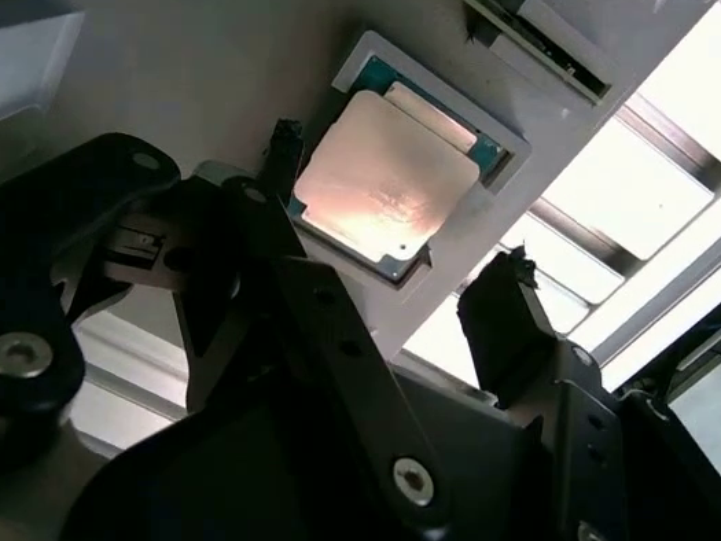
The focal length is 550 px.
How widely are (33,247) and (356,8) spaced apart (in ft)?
0.36

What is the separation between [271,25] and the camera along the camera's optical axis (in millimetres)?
148

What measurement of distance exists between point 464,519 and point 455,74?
123 mm

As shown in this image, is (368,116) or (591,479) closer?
(591,479)

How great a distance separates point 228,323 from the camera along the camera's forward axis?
0.328 ft

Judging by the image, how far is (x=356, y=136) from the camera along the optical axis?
0.491 ft

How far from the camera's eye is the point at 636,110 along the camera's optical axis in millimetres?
165

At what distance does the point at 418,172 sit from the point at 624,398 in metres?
0.08

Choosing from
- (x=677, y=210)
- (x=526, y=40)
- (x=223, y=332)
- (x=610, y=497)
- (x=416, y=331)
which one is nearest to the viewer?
(x=610, y=497)

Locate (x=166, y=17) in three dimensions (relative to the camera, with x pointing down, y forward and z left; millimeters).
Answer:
(-70, 147, 54)

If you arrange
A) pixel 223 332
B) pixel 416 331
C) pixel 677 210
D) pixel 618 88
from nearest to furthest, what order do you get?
pixel 223 332 → pixel 618 88 → pixel 677 210 → pixel 416 331

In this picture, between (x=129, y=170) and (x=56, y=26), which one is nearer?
(x=129, y=170)

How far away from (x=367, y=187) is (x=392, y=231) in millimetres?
16

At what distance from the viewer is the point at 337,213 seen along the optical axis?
163 millimetres

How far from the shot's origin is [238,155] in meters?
0.17

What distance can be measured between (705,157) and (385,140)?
4.20 inches

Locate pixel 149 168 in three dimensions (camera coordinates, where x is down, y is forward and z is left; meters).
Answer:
(-0.019, 0.099, 0.039)

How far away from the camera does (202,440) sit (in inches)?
2.58

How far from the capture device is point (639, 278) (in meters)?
0.20

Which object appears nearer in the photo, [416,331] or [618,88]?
[618,88]

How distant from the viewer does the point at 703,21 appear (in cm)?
15.1

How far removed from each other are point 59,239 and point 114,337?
0.15 m

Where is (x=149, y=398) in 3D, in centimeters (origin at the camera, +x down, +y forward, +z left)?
(5.5, 23.2, 9.0)
